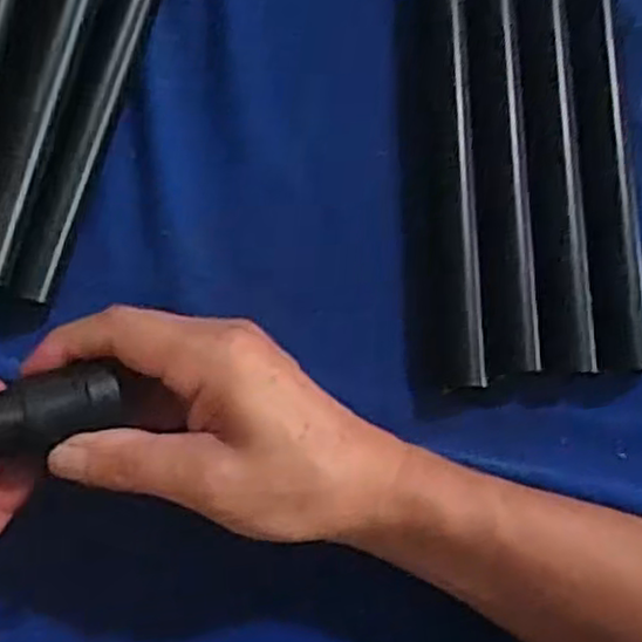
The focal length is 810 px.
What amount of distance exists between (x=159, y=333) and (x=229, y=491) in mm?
62

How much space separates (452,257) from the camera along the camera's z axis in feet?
1.222

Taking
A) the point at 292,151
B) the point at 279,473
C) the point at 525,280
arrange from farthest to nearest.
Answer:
the point at 292,151
the point at 525,280
the point at 279,473

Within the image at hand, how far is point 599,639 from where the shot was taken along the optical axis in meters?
0.308

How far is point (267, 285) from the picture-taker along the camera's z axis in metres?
0.387

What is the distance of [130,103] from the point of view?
407 millimetres

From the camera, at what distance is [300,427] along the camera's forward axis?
11.65 inches

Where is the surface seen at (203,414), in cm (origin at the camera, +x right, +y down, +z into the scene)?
(-4.3, 3.4, 29.6)

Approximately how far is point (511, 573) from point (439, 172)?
0.186 metres

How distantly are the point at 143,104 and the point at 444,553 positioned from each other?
0.850 feet

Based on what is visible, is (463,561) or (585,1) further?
(585,1)

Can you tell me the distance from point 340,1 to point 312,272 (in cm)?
14.5

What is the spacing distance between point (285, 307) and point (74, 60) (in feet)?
0.489

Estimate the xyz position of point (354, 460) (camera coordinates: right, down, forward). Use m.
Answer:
(0.013, 0.052, 0.301)

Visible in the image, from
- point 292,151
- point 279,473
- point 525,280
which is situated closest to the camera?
point 279,473

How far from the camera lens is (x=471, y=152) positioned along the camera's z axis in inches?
14.99

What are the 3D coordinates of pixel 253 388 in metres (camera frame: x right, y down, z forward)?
(-0.024, 0.024, 0.290)

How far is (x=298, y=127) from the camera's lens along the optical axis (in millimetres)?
405

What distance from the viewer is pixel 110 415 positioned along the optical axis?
30.6 cm

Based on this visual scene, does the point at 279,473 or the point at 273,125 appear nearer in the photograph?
the point at 279,473

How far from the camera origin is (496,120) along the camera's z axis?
0.380m

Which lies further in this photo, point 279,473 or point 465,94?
point 465,94

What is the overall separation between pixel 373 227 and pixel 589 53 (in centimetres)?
13.8
